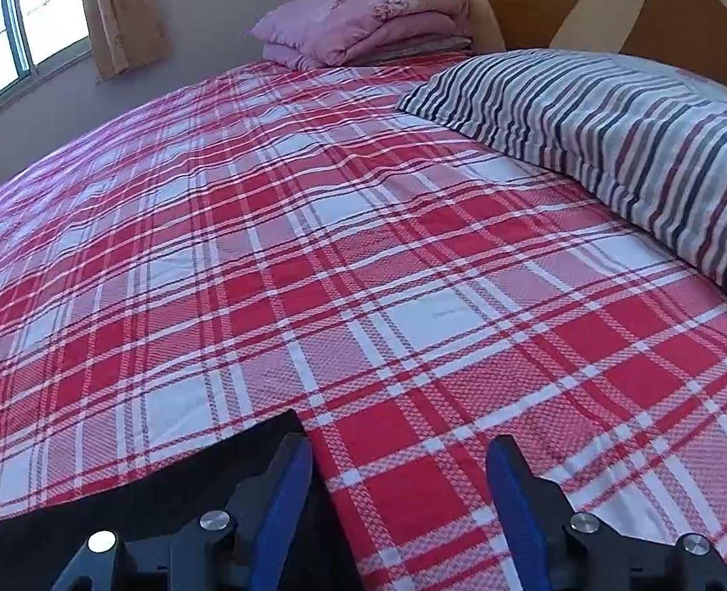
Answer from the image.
<question>Depth to the striped pillow seen at (687, 174), please. Not visible? Then just say "can't see it".</question>
<answer>8.9 inches.</answer>
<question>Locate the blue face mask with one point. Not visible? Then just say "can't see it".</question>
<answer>can't see it</answer>
